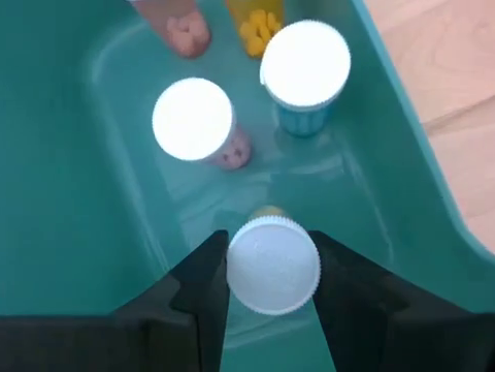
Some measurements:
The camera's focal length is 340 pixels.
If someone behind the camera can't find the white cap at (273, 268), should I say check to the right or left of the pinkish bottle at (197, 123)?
right
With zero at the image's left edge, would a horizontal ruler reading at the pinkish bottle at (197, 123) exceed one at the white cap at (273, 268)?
no
